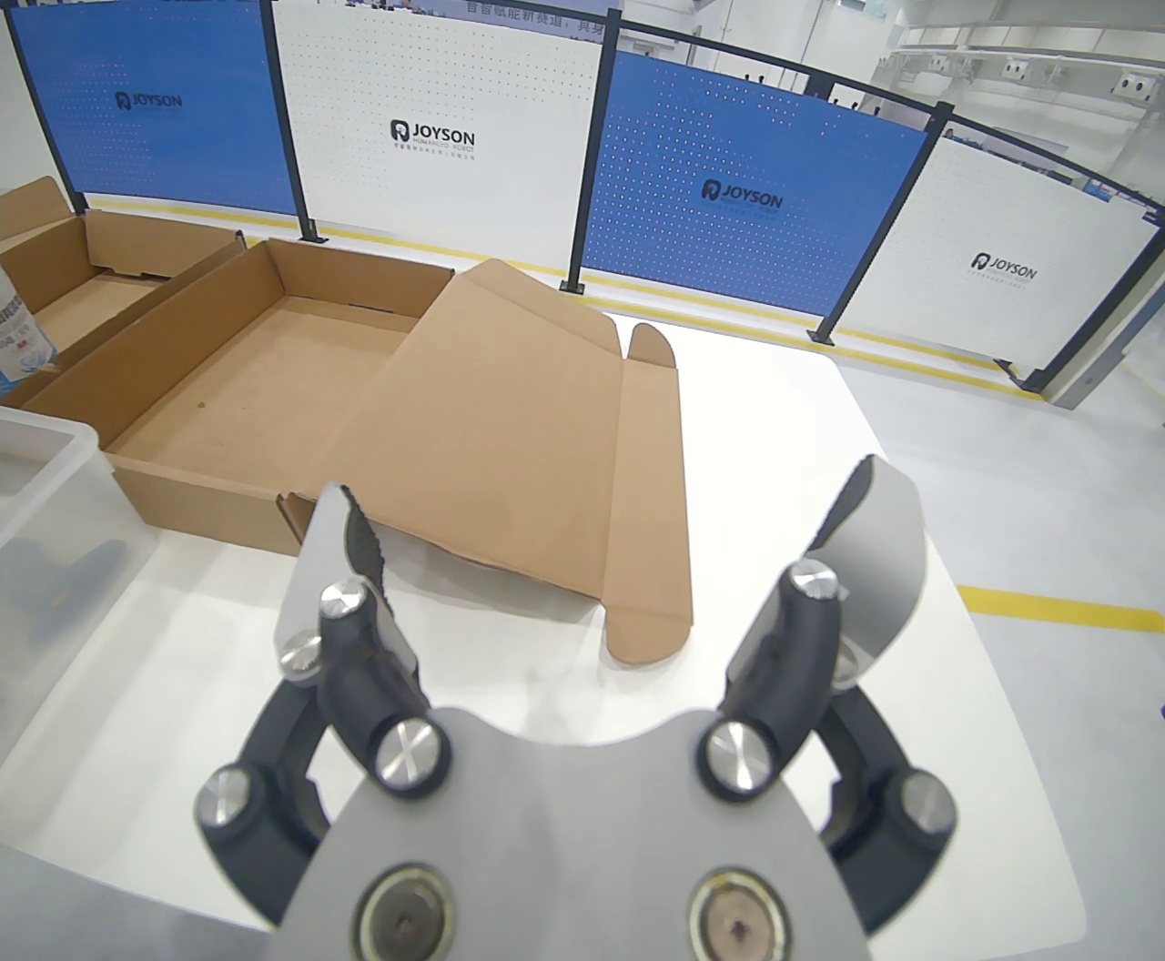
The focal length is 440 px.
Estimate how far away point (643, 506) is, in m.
0.359
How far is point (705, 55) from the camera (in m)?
1.889
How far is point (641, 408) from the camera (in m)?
0.443
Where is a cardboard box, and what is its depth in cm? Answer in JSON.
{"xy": [495, 429], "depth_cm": 34.1}
